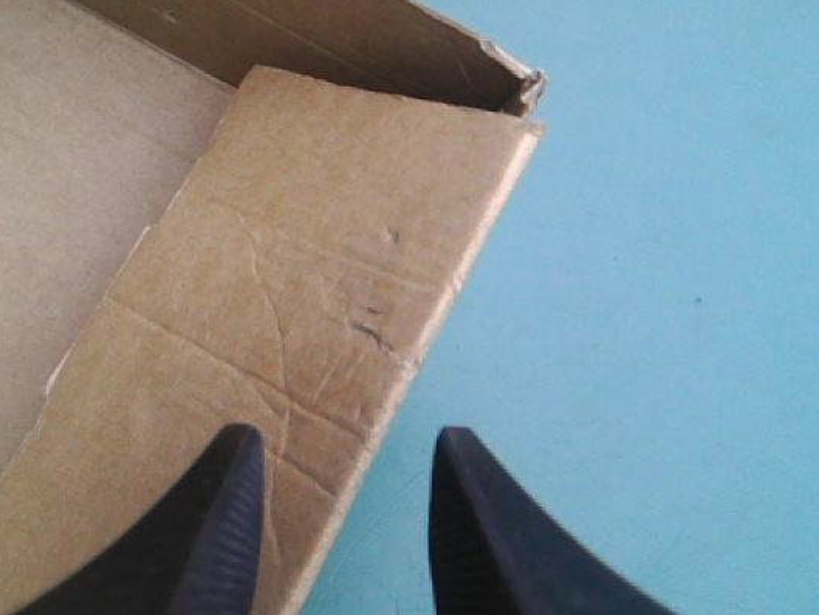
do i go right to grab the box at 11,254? No
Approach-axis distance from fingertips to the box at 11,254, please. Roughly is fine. 15 centimeters forward.
